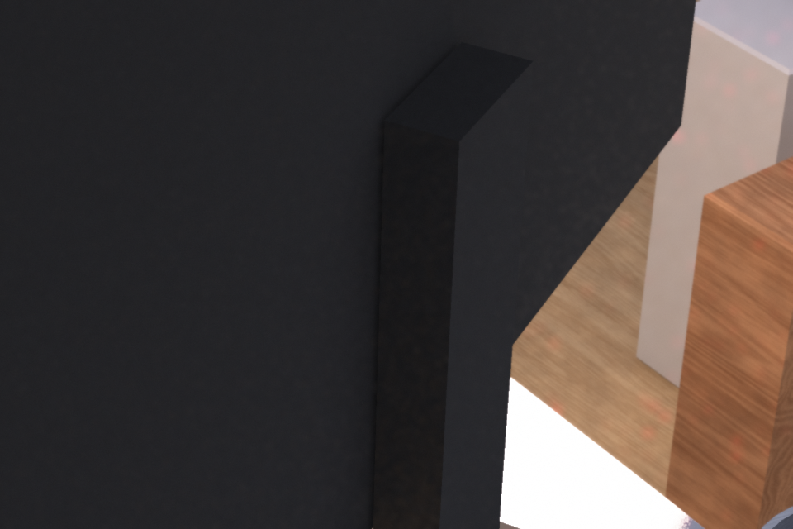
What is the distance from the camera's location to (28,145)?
0.483 m

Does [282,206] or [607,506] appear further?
[607,506]

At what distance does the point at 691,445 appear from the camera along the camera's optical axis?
6.841ft

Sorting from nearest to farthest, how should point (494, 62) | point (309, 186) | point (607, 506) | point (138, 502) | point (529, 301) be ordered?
1. point (138, 502)
2. point (309, 186)
3. point (494, 62)
4. point (529, 301)
5. point (607, 506)

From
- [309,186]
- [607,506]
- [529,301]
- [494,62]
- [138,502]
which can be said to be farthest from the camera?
[607,506]

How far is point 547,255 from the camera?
0.857 meters

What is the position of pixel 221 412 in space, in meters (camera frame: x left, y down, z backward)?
(0.049, 0.041, -0.617)

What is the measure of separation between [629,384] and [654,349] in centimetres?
5.1

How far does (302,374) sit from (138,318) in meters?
0.117

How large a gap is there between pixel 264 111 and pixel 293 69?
0.017m

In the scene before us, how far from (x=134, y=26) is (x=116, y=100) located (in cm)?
1.8

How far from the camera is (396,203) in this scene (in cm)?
67.7

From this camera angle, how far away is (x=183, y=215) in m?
0.561

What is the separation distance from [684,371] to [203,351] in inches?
58.95

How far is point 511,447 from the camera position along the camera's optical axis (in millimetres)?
978

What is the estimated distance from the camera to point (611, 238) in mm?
2805

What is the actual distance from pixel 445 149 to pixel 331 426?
0.333 feet

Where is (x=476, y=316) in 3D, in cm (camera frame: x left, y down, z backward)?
(-2.6, 1.7, -71.3)

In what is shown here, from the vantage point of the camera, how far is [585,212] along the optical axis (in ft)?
2.912

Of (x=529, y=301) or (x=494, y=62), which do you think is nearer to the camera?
(x=494, y=62)

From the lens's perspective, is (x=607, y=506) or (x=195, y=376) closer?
(x=195, y=376)

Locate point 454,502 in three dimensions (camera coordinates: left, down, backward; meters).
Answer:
(-0.020, 0.081, -0.748)

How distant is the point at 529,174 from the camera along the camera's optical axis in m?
0.809
